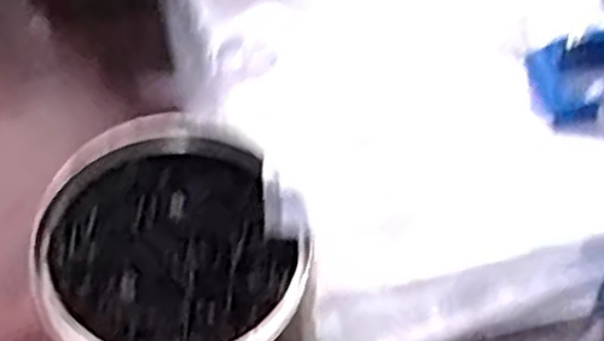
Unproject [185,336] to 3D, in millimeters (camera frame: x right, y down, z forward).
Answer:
(-61, 87, 466)

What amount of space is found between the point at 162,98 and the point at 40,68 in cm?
11.2

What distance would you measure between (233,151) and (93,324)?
0.427ft

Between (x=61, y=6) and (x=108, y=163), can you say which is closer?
(x=108, y=163)

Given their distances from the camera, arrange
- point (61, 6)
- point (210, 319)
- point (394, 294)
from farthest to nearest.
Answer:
point (61, 6)
point (394, 294)
point (210, 319)

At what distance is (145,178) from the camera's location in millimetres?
515

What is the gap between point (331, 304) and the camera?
20.26 inches

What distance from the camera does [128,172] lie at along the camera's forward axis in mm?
515

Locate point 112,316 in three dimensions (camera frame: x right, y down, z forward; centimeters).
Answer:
(-10.0, 7.6, 46.8)

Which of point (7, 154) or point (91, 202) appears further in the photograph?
point (7, 154)

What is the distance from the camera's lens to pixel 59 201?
500 mm

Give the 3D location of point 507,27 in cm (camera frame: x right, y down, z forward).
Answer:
(15.1, -10.5, 64.0)

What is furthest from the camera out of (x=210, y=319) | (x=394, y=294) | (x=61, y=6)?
(x=61, y=6)

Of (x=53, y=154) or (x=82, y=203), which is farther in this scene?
(x=53, y=154)

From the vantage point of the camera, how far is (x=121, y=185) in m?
0.51

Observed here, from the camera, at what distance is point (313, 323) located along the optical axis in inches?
20.16

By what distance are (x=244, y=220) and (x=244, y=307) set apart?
0.05 m

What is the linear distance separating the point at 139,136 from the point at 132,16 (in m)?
0.20

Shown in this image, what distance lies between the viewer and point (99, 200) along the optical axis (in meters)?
0.50

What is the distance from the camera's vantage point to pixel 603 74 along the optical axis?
0.60 metres

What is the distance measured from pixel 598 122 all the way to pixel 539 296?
13.5 cm

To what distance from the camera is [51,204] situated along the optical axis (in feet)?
1.64

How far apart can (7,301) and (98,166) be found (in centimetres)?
9.6
